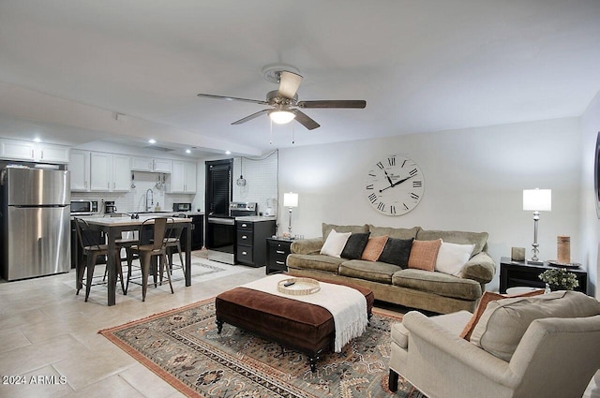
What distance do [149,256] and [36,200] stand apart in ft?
8.09

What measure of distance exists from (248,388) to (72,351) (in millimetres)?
1589

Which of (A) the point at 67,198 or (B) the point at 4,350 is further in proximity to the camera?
(A) the point at 67,198

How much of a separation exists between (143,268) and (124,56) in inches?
98.2

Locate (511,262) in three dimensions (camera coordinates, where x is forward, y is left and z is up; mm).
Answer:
(3404, -2293, -691)

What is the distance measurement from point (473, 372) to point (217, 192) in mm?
6609

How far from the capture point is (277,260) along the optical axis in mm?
5359

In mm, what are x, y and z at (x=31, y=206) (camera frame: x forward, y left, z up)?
(4812, 4118, -115)

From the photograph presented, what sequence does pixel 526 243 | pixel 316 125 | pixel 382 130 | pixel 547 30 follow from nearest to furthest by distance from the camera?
1. pixel 547 30
2. pixel 316 125
3. pixel 526 243
4. pixel 382 130

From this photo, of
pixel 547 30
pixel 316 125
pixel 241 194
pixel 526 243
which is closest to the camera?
pixel 547 30

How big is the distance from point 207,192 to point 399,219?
15.7ft

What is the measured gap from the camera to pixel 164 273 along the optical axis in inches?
204

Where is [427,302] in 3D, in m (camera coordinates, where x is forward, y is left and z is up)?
(3.39, -1.37, -1.11)

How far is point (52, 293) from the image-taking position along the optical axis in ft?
13.4

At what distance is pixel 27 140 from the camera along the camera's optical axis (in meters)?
4.93

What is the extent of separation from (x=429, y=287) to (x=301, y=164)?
11.0ft

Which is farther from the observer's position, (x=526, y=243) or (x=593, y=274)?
(x=526, y=243)

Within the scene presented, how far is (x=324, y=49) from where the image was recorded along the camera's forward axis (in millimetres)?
2283

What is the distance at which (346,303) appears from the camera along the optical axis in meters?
2.66

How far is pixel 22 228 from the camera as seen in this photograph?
15.6 feet

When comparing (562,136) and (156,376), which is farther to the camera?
(562,136)

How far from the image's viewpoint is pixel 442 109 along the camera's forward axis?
3.51m

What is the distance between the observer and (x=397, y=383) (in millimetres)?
2154
